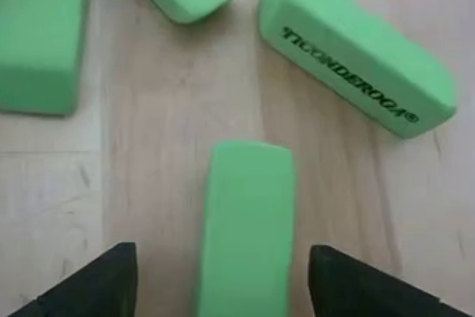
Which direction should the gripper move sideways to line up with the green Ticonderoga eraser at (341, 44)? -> right
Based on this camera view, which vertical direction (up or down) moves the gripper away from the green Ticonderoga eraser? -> down
